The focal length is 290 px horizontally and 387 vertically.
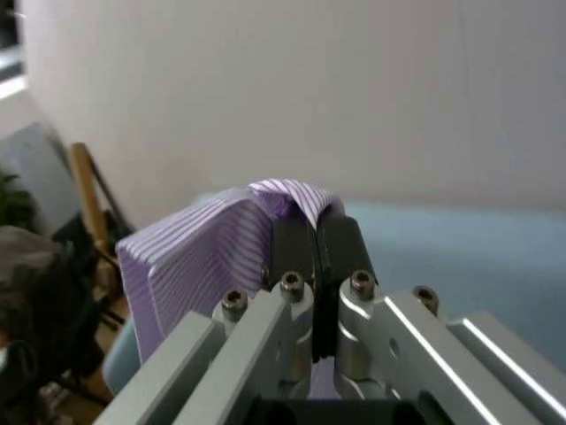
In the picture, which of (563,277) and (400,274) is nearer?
(563,277)

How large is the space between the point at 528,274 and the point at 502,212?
0.127 m

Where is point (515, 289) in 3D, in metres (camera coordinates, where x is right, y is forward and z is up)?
(0.413, 0.498, -0.101)

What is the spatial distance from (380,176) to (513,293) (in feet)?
1.147

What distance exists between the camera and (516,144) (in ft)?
1.718

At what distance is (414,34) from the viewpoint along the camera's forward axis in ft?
1.853

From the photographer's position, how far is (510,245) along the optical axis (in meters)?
0.514

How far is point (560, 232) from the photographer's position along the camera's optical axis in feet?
1.571

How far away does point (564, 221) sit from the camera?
0.489 meters

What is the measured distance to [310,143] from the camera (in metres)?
0.892

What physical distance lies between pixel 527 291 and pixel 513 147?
19.8 centimetres

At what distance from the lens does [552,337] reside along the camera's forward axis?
0.477m

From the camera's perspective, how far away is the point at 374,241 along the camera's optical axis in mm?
715

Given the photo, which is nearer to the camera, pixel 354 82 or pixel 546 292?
pixel 546 292

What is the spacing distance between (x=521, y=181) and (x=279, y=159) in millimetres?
678

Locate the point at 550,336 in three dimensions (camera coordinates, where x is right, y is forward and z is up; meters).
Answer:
(0.457, 0.480, -0.157)

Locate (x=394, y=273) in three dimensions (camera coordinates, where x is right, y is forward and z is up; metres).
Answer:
(0.271, 0.678, -0.106)

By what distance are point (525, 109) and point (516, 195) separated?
13.2 cm

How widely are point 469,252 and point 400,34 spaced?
14.01 inches

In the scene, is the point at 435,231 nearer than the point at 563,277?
No

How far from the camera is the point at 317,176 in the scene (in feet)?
3.052
